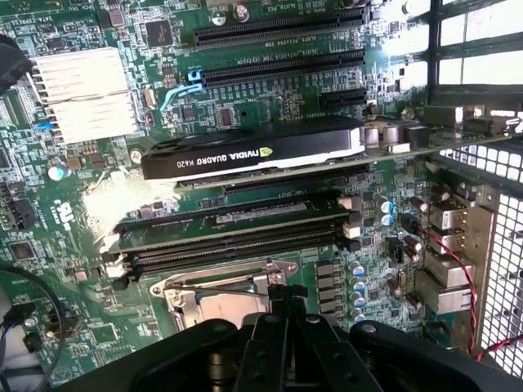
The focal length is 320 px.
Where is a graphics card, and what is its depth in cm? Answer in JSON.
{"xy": [282, 144], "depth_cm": 12.4}
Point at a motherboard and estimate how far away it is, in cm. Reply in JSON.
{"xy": [135, 245], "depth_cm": 17.7}
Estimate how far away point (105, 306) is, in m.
0.223
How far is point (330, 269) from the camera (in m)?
0.221
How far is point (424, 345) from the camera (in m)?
0.089
